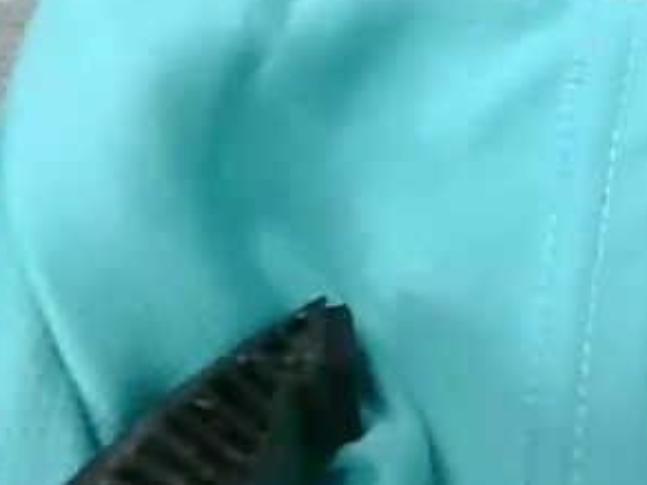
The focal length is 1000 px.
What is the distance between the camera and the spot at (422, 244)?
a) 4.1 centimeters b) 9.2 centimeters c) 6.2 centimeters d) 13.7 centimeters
d
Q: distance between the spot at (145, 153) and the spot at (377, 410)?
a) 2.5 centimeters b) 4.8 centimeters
b
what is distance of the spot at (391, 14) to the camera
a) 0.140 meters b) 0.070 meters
a
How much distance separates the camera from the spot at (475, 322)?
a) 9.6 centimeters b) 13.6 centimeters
b
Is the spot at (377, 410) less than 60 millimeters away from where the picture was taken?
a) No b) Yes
a
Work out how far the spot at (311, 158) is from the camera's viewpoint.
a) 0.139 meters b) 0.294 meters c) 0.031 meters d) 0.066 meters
a
